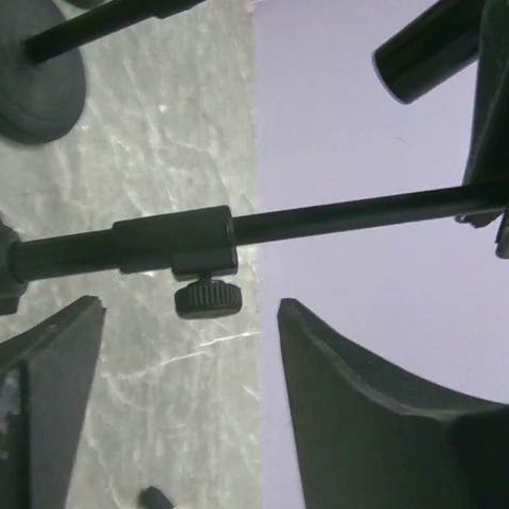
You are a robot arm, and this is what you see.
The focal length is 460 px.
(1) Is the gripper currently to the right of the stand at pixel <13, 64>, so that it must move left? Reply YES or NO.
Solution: YES
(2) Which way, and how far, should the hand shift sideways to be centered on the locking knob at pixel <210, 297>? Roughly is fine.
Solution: Right: 8 millimeters
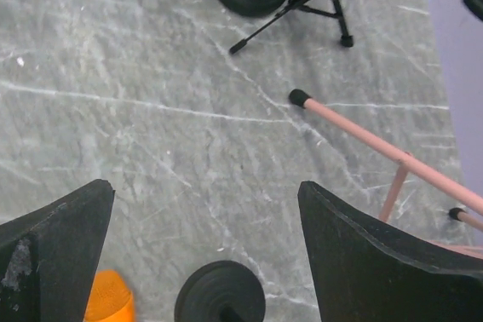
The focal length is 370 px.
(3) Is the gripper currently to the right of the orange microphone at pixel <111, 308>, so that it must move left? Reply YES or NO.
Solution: YES
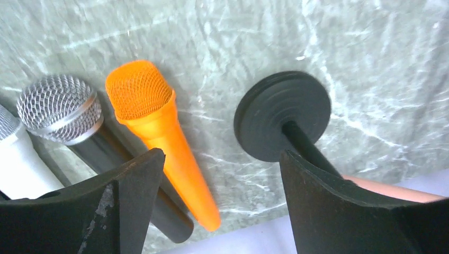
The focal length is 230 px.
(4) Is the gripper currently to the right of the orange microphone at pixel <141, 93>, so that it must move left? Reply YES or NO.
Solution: YES
